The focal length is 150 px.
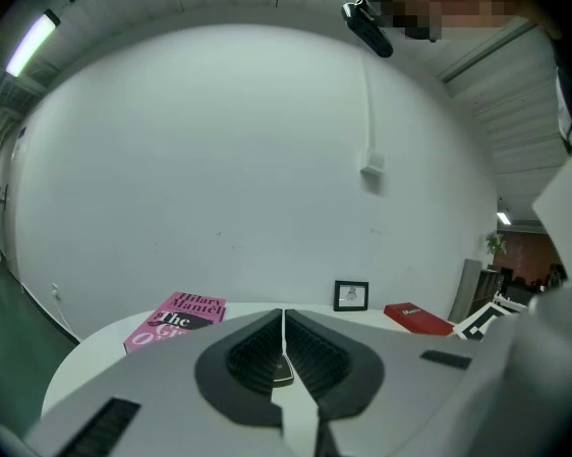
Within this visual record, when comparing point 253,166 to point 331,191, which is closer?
point 253,166

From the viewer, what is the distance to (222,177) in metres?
0.489

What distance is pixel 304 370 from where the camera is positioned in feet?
0.240

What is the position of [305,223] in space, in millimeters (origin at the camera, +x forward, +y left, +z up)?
(535, -69, 18)

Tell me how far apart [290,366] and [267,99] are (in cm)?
82.2

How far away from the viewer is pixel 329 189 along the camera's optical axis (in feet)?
1.785

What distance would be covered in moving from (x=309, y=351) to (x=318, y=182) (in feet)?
1.740

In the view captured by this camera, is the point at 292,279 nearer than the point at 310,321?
No

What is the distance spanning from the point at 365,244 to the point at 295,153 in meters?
0.437

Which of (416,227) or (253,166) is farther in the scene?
(416,227)

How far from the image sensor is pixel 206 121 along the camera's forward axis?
0.472 meters

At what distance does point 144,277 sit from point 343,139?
0.951 meters

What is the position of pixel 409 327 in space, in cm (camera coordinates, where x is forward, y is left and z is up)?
(38.8, -42.7, -32.9)

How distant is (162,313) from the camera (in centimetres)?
26.8

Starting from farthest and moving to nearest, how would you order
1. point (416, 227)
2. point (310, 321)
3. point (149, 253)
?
point (416, 227) > point (149, 253) > point (310, 321)

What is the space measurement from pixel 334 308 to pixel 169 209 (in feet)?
2.289

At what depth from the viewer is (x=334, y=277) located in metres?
0.554

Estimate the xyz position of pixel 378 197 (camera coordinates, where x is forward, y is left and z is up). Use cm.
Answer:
(57.7, -37.5, 12.7)

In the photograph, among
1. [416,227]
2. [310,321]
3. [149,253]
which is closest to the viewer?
[310,321]

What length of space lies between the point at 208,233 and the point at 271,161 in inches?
13.02

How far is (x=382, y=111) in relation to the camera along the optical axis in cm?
57.6

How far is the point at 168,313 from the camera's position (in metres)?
0.276

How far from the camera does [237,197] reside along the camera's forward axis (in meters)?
0.499
